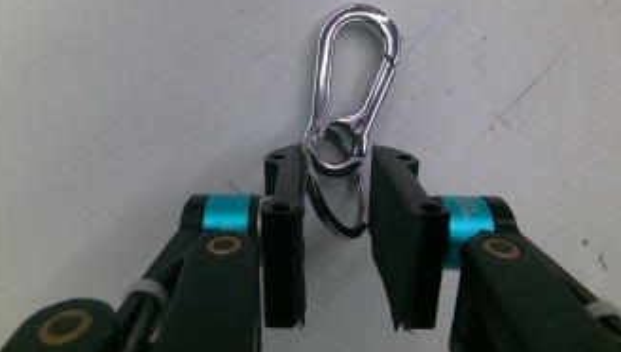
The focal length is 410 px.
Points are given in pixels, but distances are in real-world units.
Operator: What is the direct line distance between the point at (142,103) and the point at (415,265)? No need to be exact. Use a full sentence.
Robot: Going straight from the point at (142,103) to the point at (415,265) covers 3 inches.
Operator: What is the direct line distance between the point at (23,120) and the point at (300,211)? No need to be exact. Use a full sentence.
Robot: Going straight from the point at (23,120) to the point at (300,211) covers 3 inches.
Operator: What is the direct line distance between the point at (50,286) and the point at (502,184)? No need to be exact. Use a full sentence.
Robot: Going straight from the point at (50,286) to the point at (502,184) covers 5 inches.
